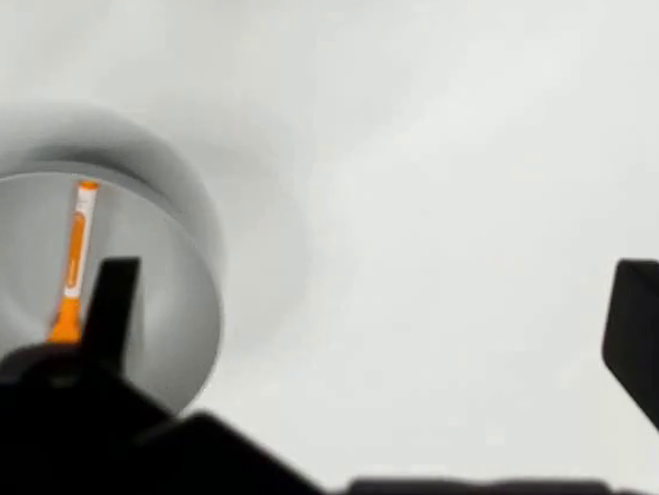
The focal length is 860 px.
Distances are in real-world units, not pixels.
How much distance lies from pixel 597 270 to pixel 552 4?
0.16 m

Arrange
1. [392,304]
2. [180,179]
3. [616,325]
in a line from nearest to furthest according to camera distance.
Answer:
1. [616,325]
2. [180,179]
3. [392,304]

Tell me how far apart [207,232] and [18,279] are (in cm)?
11.6

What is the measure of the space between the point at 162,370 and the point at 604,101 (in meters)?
0.29

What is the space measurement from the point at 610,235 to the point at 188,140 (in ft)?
0.82

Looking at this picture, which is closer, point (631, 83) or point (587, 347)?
point (631, 83)

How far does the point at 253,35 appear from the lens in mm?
450

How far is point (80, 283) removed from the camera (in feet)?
1.63

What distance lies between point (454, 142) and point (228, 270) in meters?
0.15

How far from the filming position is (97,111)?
1.501 feet

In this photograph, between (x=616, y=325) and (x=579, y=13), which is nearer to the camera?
(x=616, y=325)

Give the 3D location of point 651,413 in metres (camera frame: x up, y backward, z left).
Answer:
(-0.027, -0.156, -0.053)

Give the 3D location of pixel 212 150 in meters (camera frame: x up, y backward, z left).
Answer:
(0.054, -0.476, 0.066)

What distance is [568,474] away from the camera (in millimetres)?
613

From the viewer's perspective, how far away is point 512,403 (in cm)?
58.0

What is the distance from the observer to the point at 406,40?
0.46 metres

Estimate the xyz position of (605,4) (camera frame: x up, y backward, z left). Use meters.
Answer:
(0.128, -0.468, -0.142)

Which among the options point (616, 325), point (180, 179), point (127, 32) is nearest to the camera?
point (616, 325)

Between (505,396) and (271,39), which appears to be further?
(505,396)

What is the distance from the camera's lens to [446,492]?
0.10m

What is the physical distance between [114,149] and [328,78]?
12.5 centimetres

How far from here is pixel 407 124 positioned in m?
0.48

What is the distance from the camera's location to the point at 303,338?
0.54 metres
